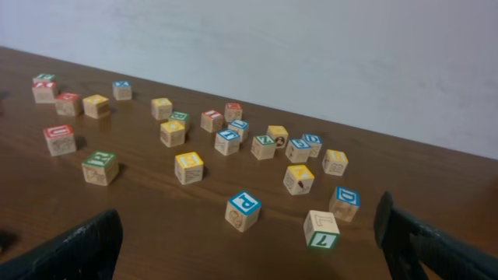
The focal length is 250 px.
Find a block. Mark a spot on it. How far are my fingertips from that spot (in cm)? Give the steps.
Where the fingertips would meet: pixel (246, 231), depth ≈ 9.5 cm
Block: pixel (243, 205), depth ≈ 29.5 cm
Forward = object depth - fingertip depth = 29.5 - 9.5 = 20.0 cm
Right of the fingertips ≈ -0.4 cm
Down from the fingertips ≈ 4.3 cm
Total distance = √(forward² + right² + down²) = √(20.0² + (-0.4)² + 4.3²) = 20.5 cm
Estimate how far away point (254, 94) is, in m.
0.622
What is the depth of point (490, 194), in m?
0.472
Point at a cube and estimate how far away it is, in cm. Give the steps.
Position in the image: (322, 233)
Edge pixels: (303, 228), (339, 231)
Span in the image = √((339 - 303)² + (231 - 228)²) = 36 px
True span ≈ 4.3 cm
Depth = focal length · true span / span in the image = 250 · 4.3 / 36 = 29.9 cm
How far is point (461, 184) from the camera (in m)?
0.483
